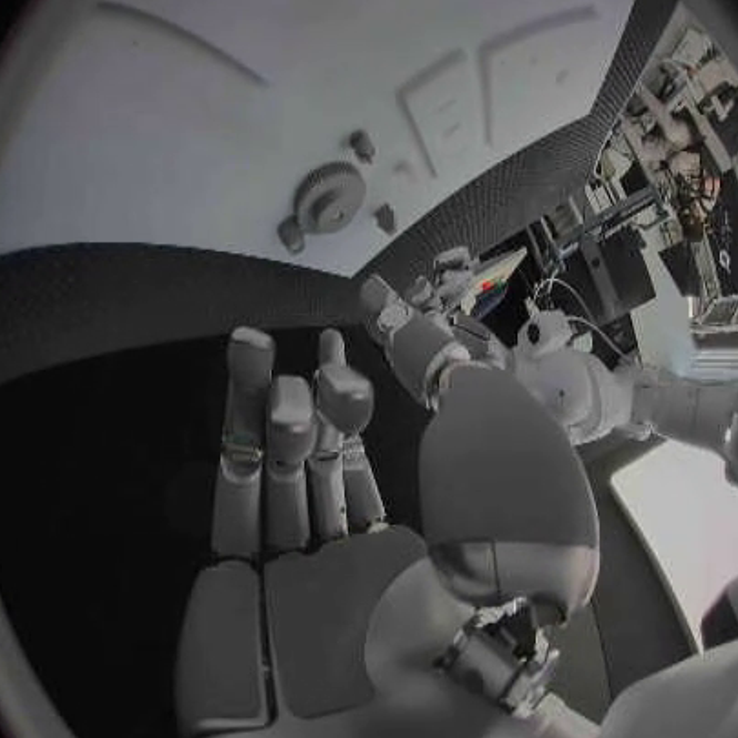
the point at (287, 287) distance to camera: 0.293m
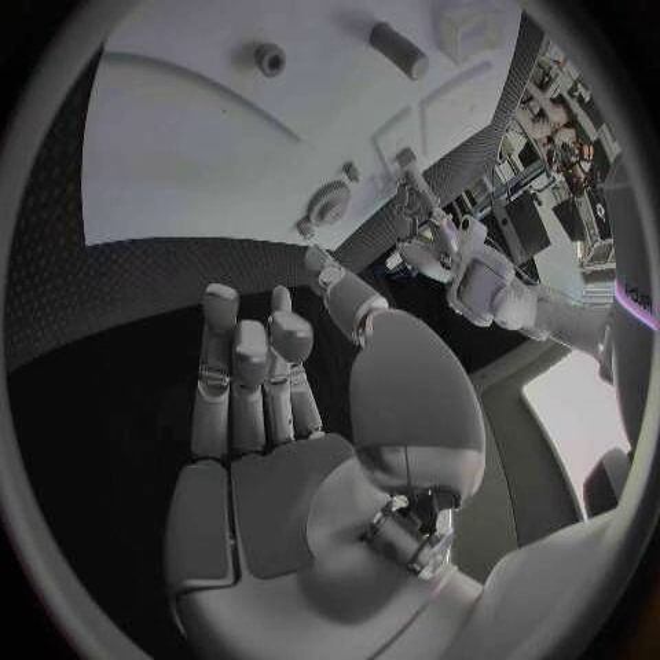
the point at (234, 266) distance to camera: 0.228m
